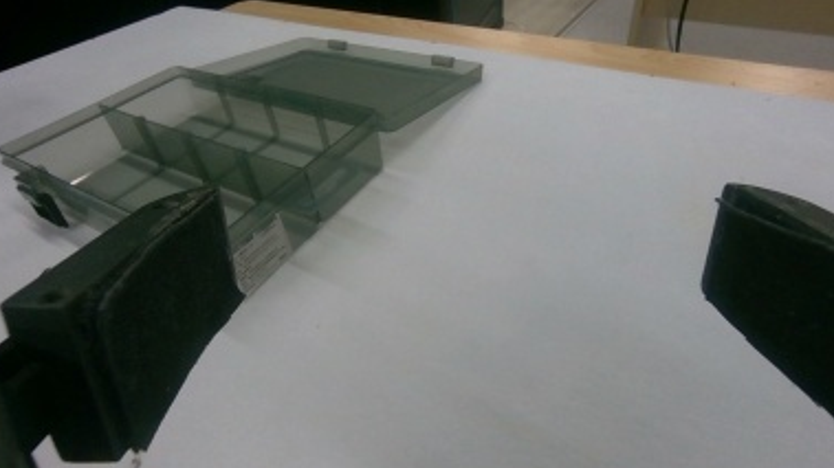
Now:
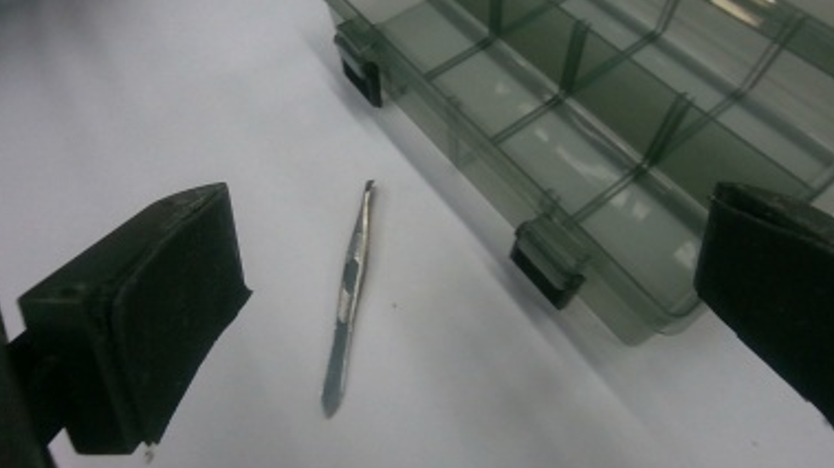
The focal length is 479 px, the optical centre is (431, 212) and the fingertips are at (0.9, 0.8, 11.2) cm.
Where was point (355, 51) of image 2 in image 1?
[30, 189]
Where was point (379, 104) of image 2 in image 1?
[65, 225]
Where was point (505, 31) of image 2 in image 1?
[173, 162]
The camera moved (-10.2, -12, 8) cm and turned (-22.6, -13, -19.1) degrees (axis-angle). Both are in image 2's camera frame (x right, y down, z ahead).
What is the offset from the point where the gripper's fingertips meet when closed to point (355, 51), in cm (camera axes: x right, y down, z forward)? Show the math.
In image 1: (30, 189)
Lens distortion: small
With the camera's turn undone = (30, 189) rotated by (22.6, 13, 19.1) degrees = (203, -112)
Disparity in y = -112 - 51 = -163 px
Pixels from centre = -112 - 212 = -324 px
Depth = (focal length * move down - pixels from centre * move ahead) / disparity = (479 * (-12) - (-324) * 8) / (-163) = (-5748 - (-2592)) / (-163) = -3156 / (-163) = 19.4 cm
Right of the camera = (x - centre x) * depth / focal length = (355 - 431) * 19.4 / 479 = -3.1 cm
Down from the camera = (y - centre y) * depth / focal length = (51 - 212) * 19.4 / 479 = -6.5 cm
Offset = (right, down, depth) - fingertips = (-3.1, -6.5, 19.4) - (0.9, 0.8, 11.2) = (-4.0, -7.3, 8.2) cm
If I closed now, would that point be between the fingertips? no
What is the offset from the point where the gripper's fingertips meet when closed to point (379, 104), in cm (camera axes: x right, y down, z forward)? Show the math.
In image 1: (65, 225)
Lens distortion: small
With the camera's turn undone = (65, 225) rotated by (22.6, 13, 19.1) degrees = (229, -63)
Disparity in y = -63 - 104 = -167 px
Pixels from centre = -63 - 212 = -275 px
Depth = (focal length * move down - pixels from centre * move ahead) / disparity = (479 * (-12) - (-275) * 8) / (-167) = (-5748 - (-2200)) / (-167) = -3548 / (-167) = 21.2 cm
Right of the camera = (x - centre x) * depth / focal length = (379 - 431) * 21.2 / 479 = -2.3 cm
Down from the camera = (y - centre y) * depth / focal length = (104 - 212) * 21.2 / 479 = -4.8 cm
Offset = (right, down, depth) - fingertips = (-2.3, -4.8, 21.2) - (0.9, 0.8, 11.2) = (-3.2, -5.6, 10.0) cm
If I closed now, would that point be between the fingertips? no
